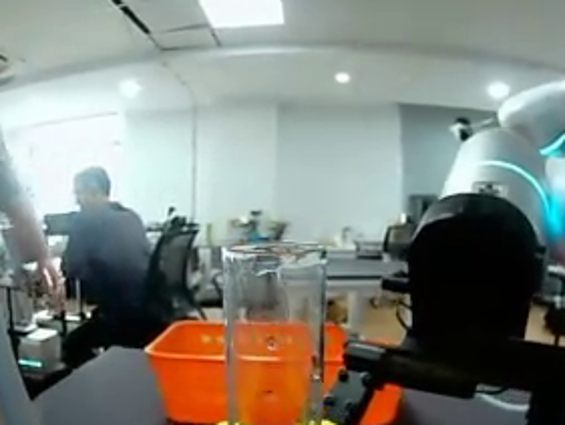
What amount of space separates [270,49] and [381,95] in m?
1.893

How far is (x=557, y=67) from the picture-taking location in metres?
3.678

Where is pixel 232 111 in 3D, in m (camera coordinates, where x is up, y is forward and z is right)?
(1.298, 5.362, -0.633)

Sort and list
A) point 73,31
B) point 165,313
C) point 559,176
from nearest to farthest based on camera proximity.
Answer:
point 559,176 < point 165,313 < point 73,31

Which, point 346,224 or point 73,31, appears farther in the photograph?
point 346,224

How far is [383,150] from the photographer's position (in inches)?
210.51

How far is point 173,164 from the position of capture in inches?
211.13

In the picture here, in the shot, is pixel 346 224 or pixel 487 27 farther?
pixel 346 224

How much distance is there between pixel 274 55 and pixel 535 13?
2377 mm

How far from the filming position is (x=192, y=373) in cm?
42.5

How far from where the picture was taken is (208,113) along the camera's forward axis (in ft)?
17.638

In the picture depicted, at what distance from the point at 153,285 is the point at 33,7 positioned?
2395mm

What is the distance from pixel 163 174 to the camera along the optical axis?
5.360 m

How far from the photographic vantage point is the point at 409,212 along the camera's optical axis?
5.292m

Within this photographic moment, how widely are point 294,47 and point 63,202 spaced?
3.811m

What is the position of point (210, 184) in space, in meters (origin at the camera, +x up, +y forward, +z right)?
(0.362, 5.328, -0.904)

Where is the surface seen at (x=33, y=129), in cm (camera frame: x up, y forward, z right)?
(132.5, 547.4, -364.2)

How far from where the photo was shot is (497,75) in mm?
4009

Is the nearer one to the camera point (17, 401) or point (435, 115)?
point (17, 401)

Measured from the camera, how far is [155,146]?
5.380m

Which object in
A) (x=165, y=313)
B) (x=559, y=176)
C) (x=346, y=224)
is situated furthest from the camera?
(x=346, y=224)

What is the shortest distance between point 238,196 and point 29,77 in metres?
2.894

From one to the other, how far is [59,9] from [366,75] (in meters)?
3.093
